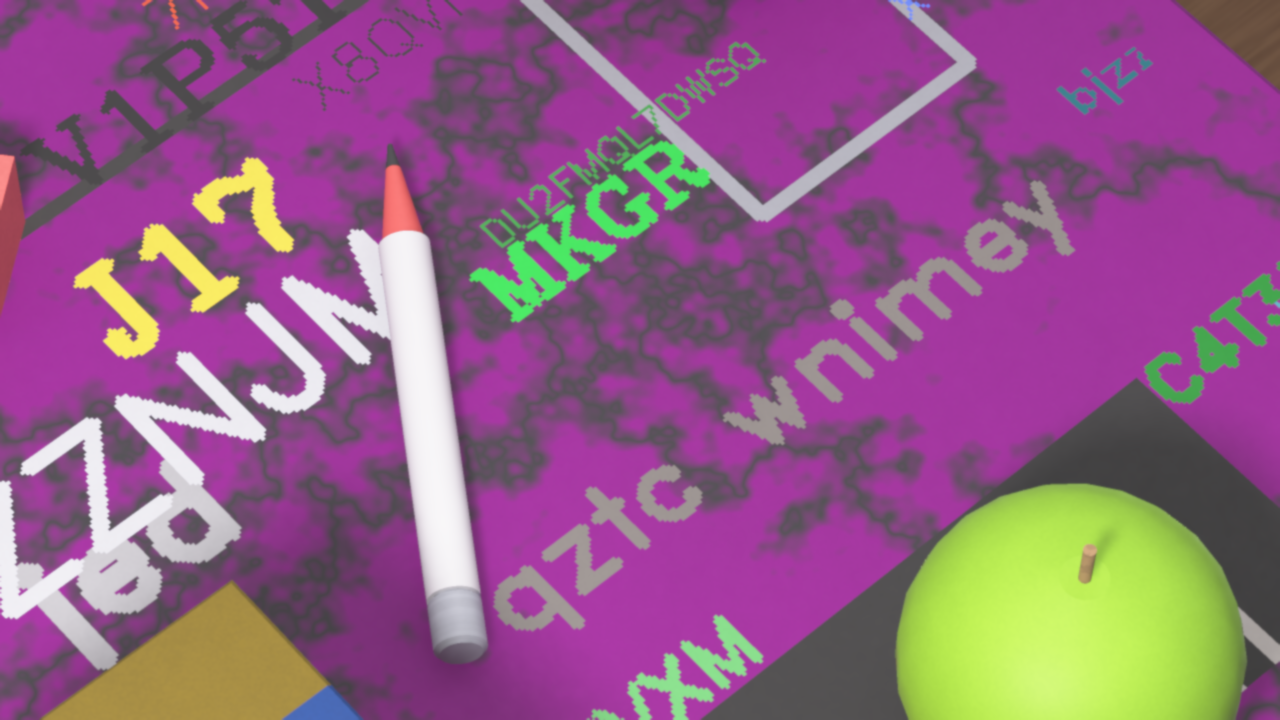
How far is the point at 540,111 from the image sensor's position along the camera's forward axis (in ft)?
3.261

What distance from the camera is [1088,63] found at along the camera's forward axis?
1.002 m

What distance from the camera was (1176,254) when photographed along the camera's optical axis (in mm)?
977

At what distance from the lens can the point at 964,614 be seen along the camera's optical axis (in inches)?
34.29

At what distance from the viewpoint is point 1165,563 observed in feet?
2.865

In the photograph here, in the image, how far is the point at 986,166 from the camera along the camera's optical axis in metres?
0.988

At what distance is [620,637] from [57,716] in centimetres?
14.0

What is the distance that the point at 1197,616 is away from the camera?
87.1cm

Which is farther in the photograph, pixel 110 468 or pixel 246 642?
pixel 110 468

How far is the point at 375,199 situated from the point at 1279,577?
0.199 m

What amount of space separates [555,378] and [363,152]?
0.068 m

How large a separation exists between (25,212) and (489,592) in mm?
130

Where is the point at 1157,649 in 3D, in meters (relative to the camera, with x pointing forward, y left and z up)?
(0.865, -0.093, -0.052)

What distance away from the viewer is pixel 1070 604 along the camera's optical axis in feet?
2.838

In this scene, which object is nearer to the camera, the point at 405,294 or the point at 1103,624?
the point at 1103,624

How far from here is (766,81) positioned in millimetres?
999

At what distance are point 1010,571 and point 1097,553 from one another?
1.6cm

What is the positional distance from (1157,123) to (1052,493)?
0.135 metres

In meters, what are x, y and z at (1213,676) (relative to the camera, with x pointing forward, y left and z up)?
(0.872, -0.104, -0.057)

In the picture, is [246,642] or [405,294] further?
[405,294]

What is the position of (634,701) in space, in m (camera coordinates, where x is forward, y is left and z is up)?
(0.921, 0.001, -0.065)
